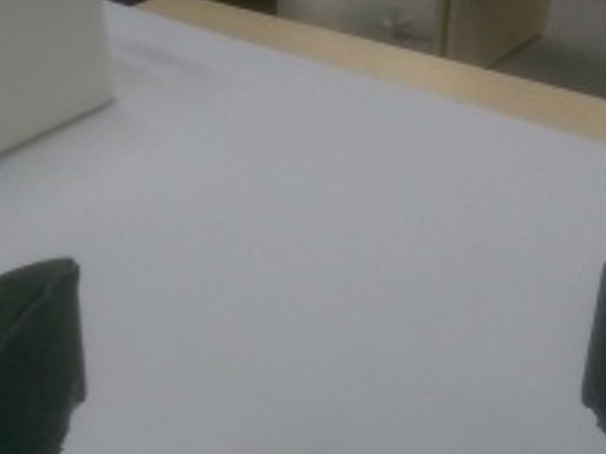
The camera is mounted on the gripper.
> I want to know how far the point at [126, 223] is from the camera. In cm, please.
33.8 cm.
> Does the point at [470, 10] lie farther from the camera than the point at [229, 150]? (Y/N)
Y.
> How far into the scene is the point at [406, 254], counting from the camera, in cm?
31.0 cm.
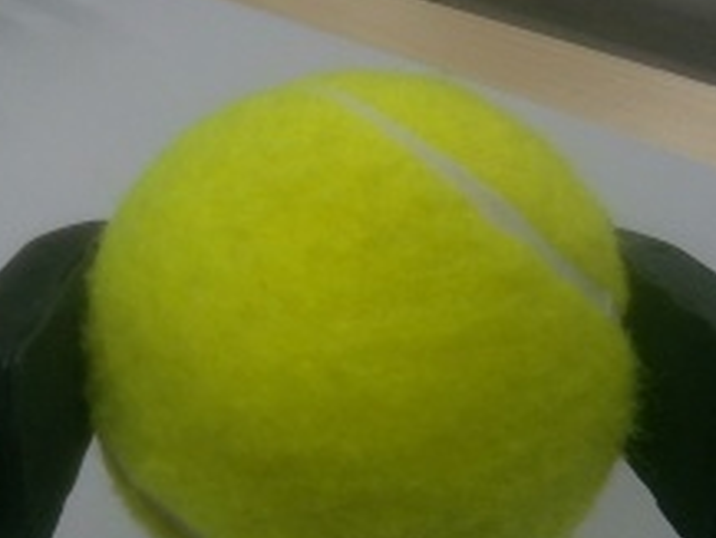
> I want to know how far the point at [61, 249] is from the camera. In cm, please.
8.4 cm.
> Does the point at [588, 103] lie farther from the camera than the point at [130, 457]? (Y/N)
Y.
> How far into the scene is the ball @ [358, 335], counting from the camera, in cm?
6.8 cm.
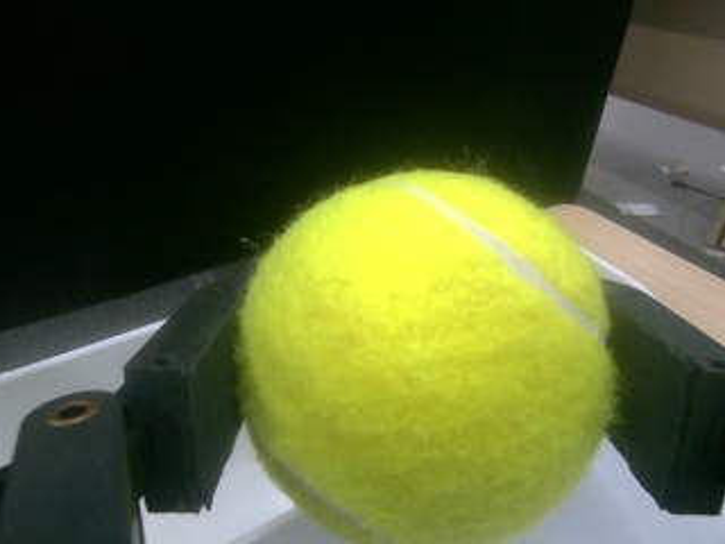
> I want to know how far the yellow tennis ball @ [424, 350] is from the camera. In cm, please.
6.7 cm.
> Does the point at [57, 268] lie farther from the camera than the point at [268, 522]? (Y/N)
Y.
> How far into the scene is the point at [91, 325], counting from the camera, in cm?
133.3 cm.
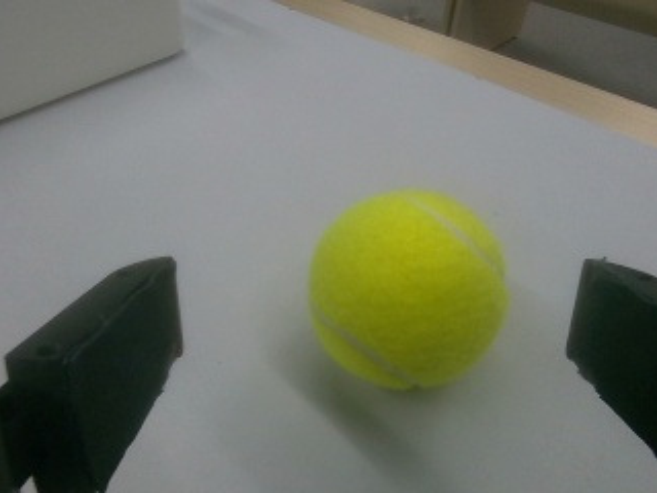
> I want to know how far the point at [380, 187] is from the camera. In cm, please.
24.6 cm.
> Does the ball @ [407, 286] lie farther from the camera than the point at [600, 58]? (Y/N)
N.
> How far into the scene is the point at [528, 457], counting from the camera, in cm?
15.2 cm.
